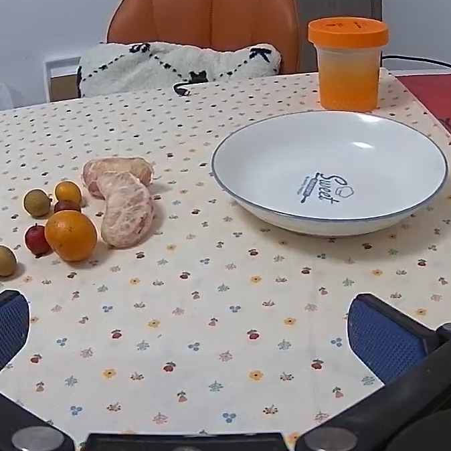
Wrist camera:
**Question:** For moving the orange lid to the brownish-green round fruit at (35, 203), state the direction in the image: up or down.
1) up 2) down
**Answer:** 2)

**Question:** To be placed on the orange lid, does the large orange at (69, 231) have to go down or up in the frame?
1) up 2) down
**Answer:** 1)

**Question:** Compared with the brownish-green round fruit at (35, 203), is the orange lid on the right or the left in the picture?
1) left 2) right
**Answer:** 2)

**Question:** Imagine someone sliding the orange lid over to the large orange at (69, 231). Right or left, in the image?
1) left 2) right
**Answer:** 1)

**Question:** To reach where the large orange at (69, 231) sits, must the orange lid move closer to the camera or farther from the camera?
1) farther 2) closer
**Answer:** 2)

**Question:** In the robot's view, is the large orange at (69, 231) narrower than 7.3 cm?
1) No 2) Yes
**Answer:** 2)

